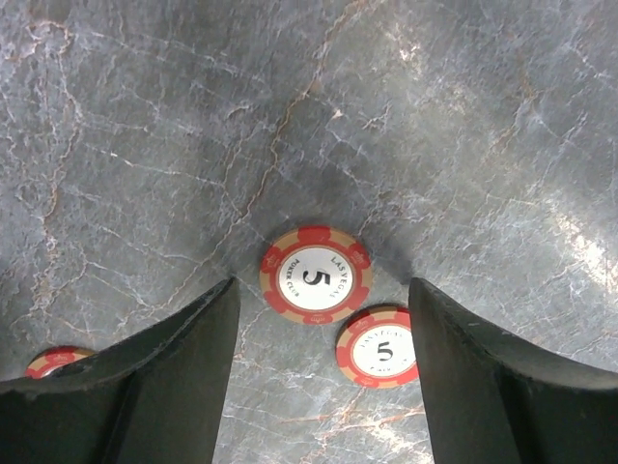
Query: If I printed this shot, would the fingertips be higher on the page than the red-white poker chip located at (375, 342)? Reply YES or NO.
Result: YES
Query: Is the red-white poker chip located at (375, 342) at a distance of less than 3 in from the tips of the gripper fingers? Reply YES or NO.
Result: YES
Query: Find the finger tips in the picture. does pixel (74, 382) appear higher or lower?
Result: lower
